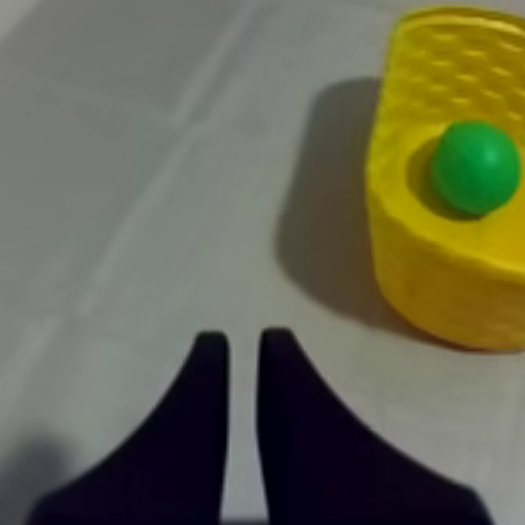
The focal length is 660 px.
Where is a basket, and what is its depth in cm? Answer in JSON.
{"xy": [512, 304], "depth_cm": 33.4}
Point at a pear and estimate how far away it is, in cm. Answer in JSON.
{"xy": [475, 169], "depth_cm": 43.8}
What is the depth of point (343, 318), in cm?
41.7
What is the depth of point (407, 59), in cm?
45.4
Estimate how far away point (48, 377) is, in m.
0.38
